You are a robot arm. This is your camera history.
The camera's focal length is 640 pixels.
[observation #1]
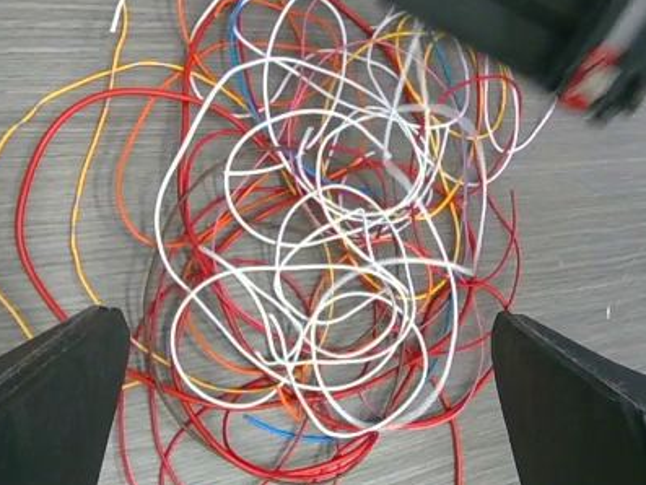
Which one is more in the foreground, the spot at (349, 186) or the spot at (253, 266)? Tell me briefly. The spot at (253, 266) is the nearer one.
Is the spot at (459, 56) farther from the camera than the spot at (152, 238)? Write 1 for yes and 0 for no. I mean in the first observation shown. 1
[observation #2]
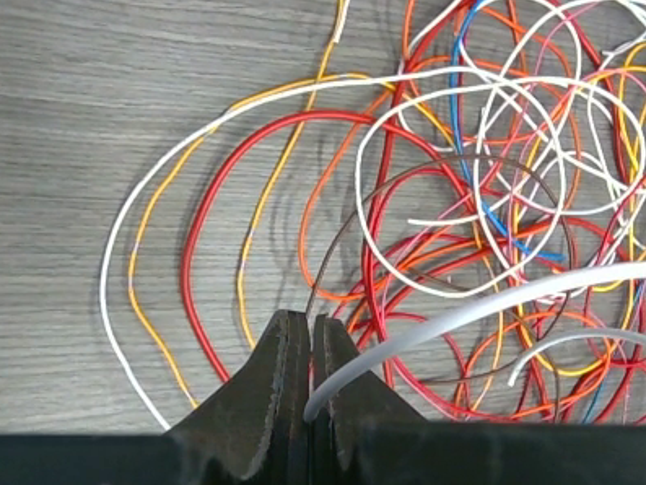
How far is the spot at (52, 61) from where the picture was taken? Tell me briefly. Somewhere near 21.1 cm.
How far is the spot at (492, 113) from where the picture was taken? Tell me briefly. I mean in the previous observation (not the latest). I'd say 40.3 cm.
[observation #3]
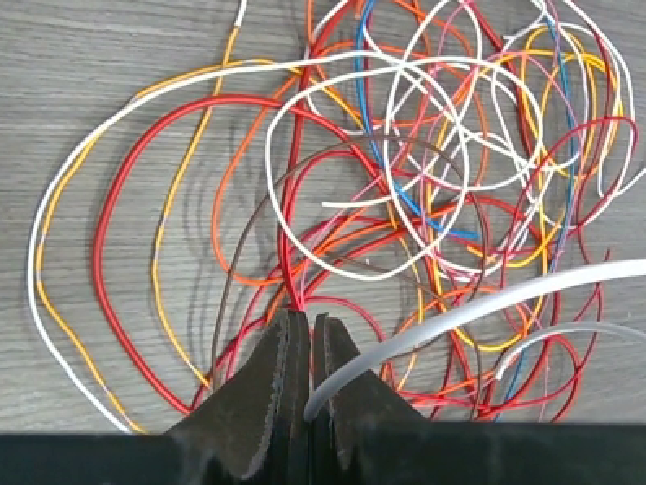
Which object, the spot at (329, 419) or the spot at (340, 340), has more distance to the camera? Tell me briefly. The more distant is the spot at (340, 340).
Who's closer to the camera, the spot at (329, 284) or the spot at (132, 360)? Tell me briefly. The spot at (132, 360) is closer to the camera.
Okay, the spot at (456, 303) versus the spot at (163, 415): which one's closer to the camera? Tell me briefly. The nearer one is the spot at (163, 415).
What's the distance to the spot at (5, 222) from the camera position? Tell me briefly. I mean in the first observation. I'd estimate 27.4 cm.
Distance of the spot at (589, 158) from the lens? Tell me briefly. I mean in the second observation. Around 31.0 cm.
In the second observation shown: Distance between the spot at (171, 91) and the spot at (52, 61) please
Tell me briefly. About 4.0 cm.
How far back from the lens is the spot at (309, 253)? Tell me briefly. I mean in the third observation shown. Somewhere near 25.8 cm.
